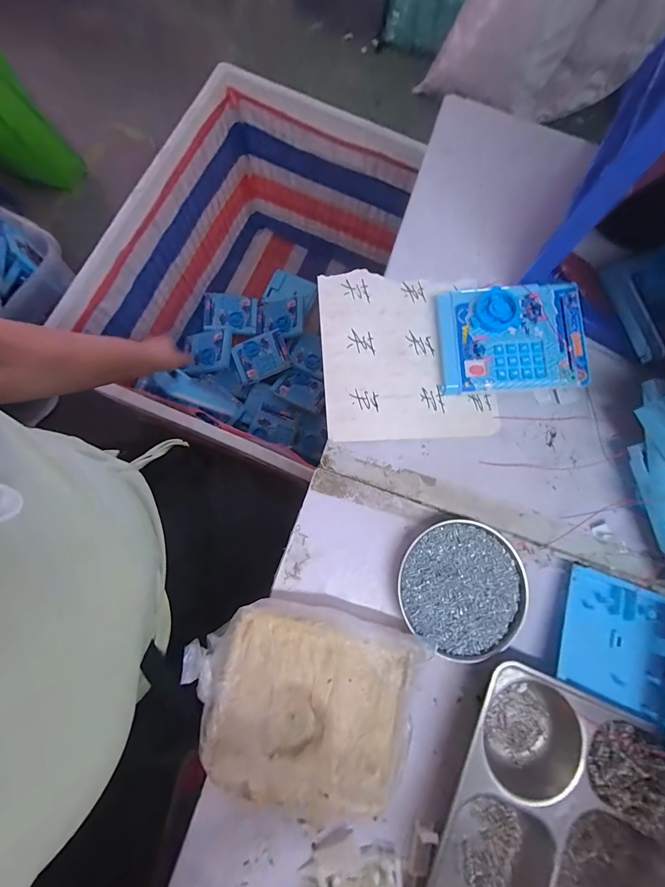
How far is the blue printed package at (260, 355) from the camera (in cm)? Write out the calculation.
Edge pixels: (236, 368), (286, 347)
True span ≈ 16.4 cm
Span in the image = √((286 − 236)² + (368 − 347)²) = 54 px
Focal length ≈ 350 px
Depth = focal length × true span / span in the image = 350 × 16.4 / 54 = 106.3 cm
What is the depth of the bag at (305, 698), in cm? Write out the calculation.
Edge pixels: (183, 659), (427, 659)
True span ≈ 22.9 cm
Span in the image = 427 − 183 = 244 px
Depth = focal length × true span / span in the image = 350 × 22.9 / 244 = 32.8 cm
